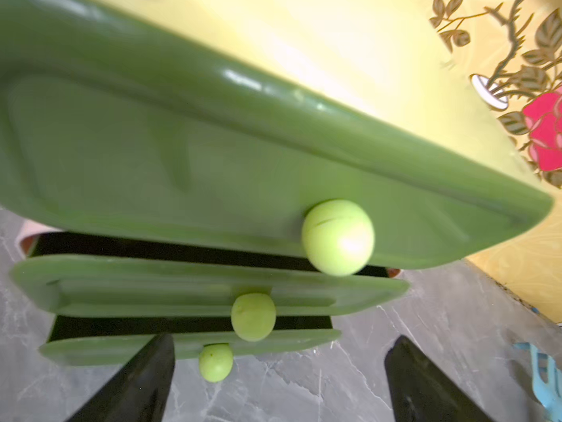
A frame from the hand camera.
is the spot at pixel [526, 87] closer than 50 centimetres to the camera yes
Measure the straight-line distance from the spot at pixel [288, 390] to the spot at pixel [280, 303]. Measure in centimetres. No need to be exact. about 13 centimetres
Give the depth of the spot at pixel [328, 147] relative to the camera. Measure in centimetres. No need to be exact. about 7 centimetres
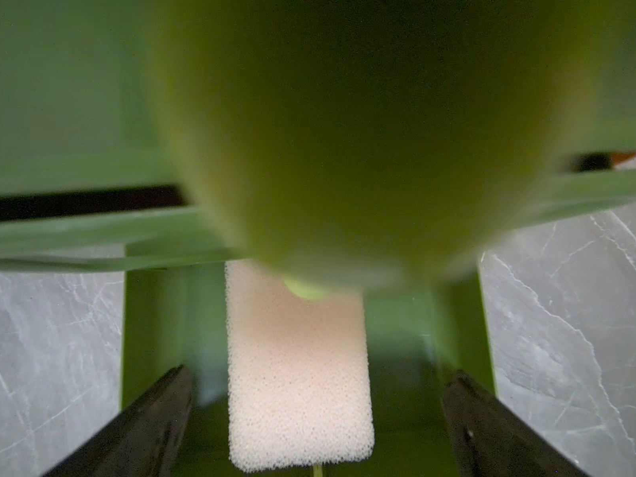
is the spot at pixel [535, 398] closer than 30 centimetres to the camera yes
Measure the straight-line distance from the spot at pixel [466, 404] to the spot at pixel [54, 462]. Measure in centimetres. No need to be exact. about 25 centimetres
Give the depth of the spot at pixel [70, 447] relative to the camera. Measure in centimetres. No need to be exact. about 17 centimetres
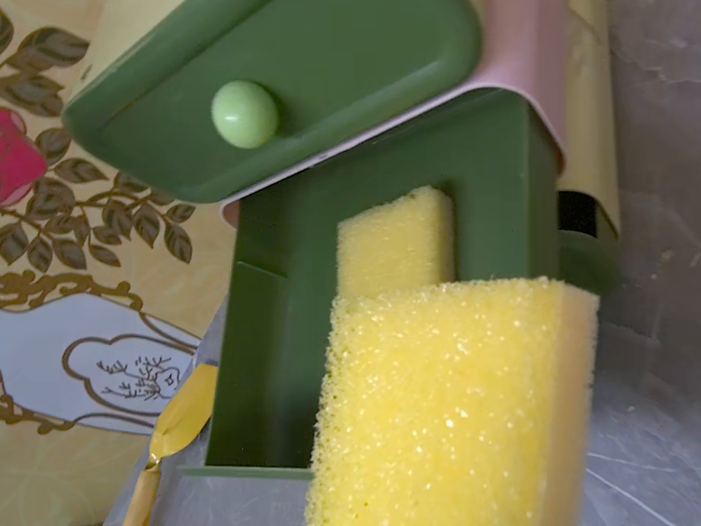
is the spot at pixel [184, 524] closer than 80 centimetres to the camera yes
Measure the straight-line distance from the spot at pixel [593, 59] to the spot at pixel [235, 300]. Measure in centimetres. No need to be exact. about 25 centimetres
Give the depth of the spot at pixel [593, 59] relative to the camera. Measure in centimetres. No need to be exact. about 28 centimetres
